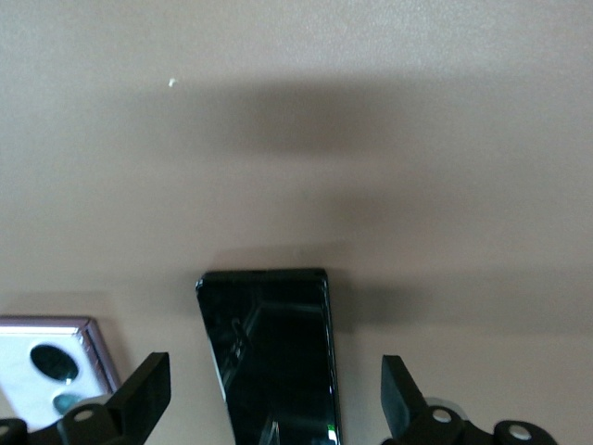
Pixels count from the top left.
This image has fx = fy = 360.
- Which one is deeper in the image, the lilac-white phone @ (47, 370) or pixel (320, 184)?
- The lilac-white phone @ (47, 370).
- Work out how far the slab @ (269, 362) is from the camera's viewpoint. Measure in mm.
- 207 millimeters.
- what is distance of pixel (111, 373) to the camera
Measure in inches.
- 9.4 inches.
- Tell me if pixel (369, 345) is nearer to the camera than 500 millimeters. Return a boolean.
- True
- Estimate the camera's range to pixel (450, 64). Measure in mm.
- 140 millimeters.
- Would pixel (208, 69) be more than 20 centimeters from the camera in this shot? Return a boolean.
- False
